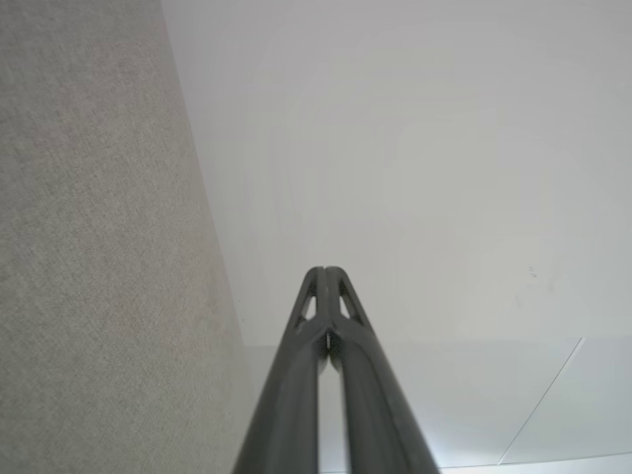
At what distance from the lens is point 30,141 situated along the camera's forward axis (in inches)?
6.49

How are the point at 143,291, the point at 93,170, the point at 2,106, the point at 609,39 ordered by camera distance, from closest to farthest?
the point at 2,106 < the point at 93,170 < the point at 143,291 < the point at 609,39

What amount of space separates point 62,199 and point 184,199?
0.512ft

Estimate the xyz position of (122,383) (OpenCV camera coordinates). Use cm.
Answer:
(-13.6, 10.3, 23.4)

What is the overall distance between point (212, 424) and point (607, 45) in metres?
0.716

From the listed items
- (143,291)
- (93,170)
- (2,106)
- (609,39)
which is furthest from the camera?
(609,39)

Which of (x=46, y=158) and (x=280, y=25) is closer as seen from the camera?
(x=46, y=158)

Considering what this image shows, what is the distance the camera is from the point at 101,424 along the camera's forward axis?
0.214 m

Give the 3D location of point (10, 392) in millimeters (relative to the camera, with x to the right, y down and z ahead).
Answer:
(-144, 73, 154)

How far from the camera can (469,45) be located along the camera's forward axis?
41.6 cm

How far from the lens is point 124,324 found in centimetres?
23.6

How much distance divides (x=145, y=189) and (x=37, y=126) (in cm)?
10.0

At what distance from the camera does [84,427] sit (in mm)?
200

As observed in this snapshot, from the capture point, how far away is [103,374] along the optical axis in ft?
0.706

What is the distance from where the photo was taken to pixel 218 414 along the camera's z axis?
43.2 cm

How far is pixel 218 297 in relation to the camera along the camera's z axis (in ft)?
1.461

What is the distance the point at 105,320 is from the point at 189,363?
0.475ft

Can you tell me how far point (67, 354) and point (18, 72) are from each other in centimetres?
15.1

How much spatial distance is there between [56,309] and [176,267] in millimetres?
140

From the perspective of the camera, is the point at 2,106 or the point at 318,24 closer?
the point at 2,106

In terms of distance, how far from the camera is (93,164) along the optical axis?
208 millimetres

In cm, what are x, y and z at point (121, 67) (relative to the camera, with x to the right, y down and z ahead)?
(-14.5, -12.6, 23.9)

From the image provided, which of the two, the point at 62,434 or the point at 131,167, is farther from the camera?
the point at 131,167
